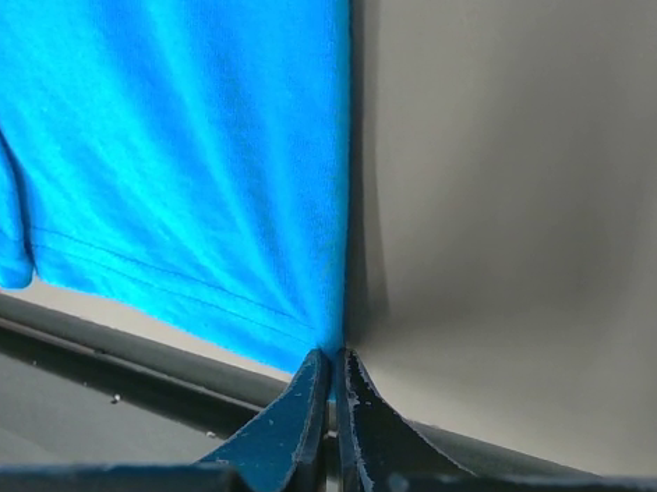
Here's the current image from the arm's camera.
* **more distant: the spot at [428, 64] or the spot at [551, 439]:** The spot at [551, 439]
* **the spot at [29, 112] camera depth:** 167 mm
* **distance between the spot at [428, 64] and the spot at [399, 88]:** 8 mm
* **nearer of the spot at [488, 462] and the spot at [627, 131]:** The spot at [627, 131]
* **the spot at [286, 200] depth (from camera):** 131 mm
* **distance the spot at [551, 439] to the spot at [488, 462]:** 22 mm
